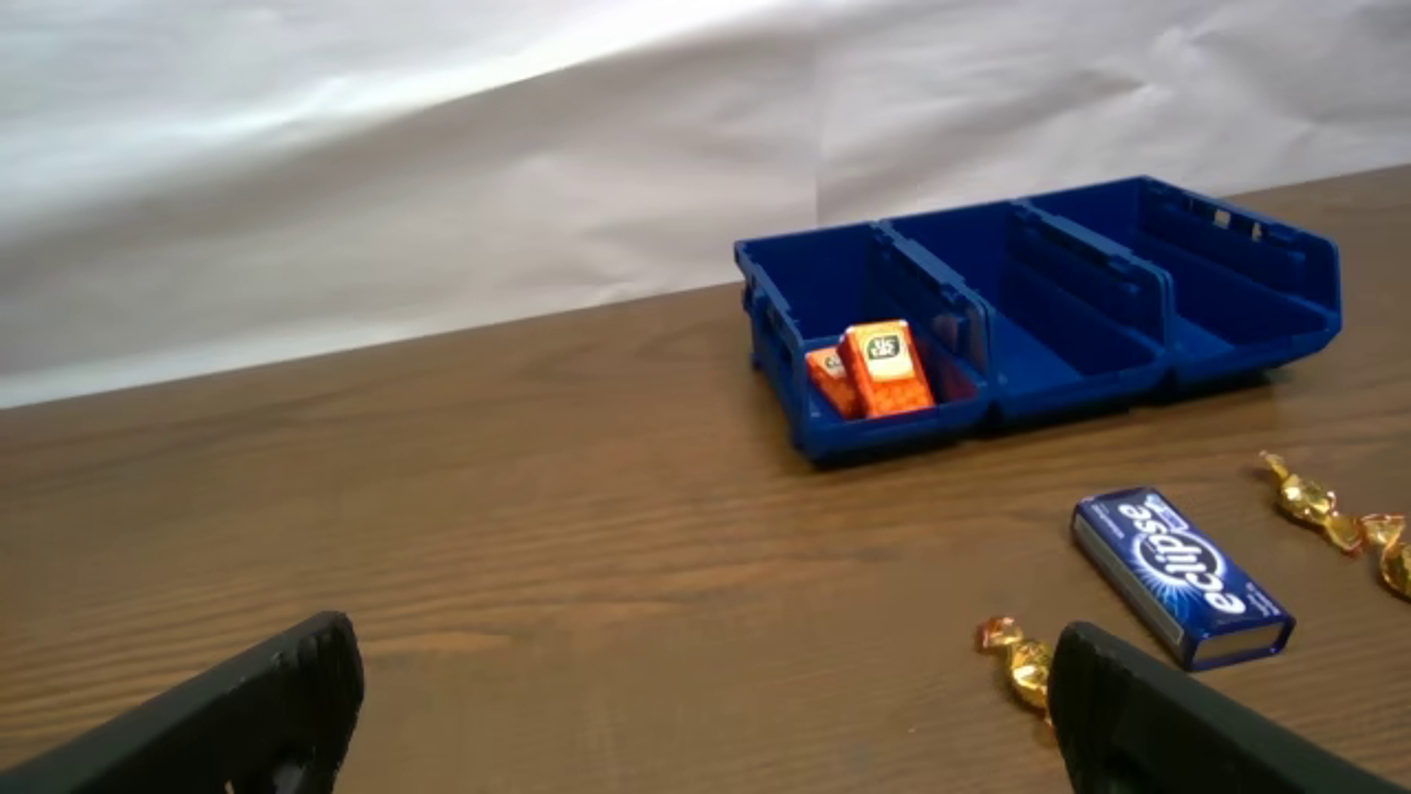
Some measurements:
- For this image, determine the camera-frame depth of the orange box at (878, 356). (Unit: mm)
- 395 mm
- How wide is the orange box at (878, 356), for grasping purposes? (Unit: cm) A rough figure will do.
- 4 cm
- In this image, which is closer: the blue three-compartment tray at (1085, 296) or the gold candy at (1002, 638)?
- the gold candy
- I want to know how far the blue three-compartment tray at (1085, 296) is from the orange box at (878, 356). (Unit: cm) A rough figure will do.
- 14 cm
